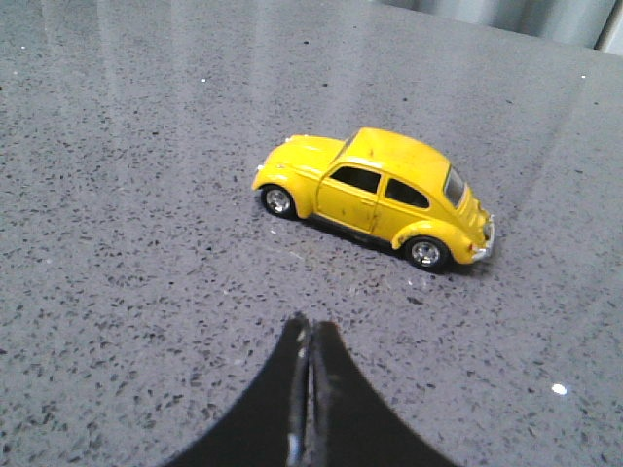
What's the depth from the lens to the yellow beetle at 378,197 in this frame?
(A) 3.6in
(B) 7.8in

(B)

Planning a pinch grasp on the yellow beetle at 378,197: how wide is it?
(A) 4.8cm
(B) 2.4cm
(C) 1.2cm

(A)

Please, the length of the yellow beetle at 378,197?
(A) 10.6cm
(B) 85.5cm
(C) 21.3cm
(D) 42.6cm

(A)

